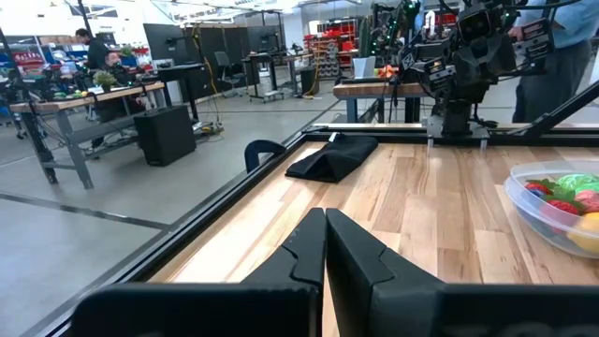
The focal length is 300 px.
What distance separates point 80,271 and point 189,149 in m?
2.099

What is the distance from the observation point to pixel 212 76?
551.4 centimetres

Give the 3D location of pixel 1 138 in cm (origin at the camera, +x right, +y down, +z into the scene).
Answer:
(-467.4, -51.7, 467.4)

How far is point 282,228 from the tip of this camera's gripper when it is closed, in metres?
0.335

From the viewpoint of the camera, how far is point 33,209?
2.639m

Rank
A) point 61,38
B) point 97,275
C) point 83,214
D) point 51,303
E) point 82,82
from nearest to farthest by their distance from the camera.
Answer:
1. point 51,303
2. point 97,275
3. point 83,214
4. point 82,82
5. point 61,38

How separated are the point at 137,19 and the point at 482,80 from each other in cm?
539.2

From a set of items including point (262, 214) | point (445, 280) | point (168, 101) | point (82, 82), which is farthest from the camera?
point (168, 101)

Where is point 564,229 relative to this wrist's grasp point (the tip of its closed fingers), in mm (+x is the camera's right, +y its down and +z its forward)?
(264, 42, 203)

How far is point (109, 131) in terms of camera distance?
3245 millimetres

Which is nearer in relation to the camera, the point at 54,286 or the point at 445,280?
the point at 445,280

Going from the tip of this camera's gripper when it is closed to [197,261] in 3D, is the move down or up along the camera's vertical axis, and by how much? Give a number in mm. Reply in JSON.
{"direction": "down", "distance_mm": 96}

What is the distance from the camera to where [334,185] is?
0.546 meters

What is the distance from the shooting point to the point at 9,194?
301.0 centimetres

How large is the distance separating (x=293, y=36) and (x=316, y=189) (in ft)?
18.772

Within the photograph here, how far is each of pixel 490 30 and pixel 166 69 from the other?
3865 mm

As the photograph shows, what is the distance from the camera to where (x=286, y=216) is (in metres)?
0.465

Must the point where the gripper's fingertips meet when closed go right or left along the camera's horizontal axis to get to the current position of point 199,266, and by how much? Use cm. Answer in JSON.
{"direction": "left", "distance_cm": 13.7}

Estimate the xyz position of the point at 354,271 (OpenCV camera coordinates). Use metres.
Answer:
(0.012, 0.023, 0.071)

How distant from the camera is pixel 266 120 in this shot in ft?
15.820

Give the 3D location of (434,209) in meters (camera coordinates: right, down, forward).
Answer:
(0.194, 0.055, 0.442)

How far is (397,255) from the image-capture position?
0.071 meters

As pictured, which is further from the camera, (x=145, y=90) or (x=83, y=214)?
(x=145, y=90)

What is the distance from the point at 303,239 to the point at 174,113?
3730mm

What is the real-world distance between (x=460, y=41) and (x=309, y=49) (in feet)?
18.008

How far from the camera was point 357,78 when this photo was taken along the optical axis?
1.935m

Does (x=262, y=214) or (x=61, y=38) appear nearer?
(x=262, y=214)
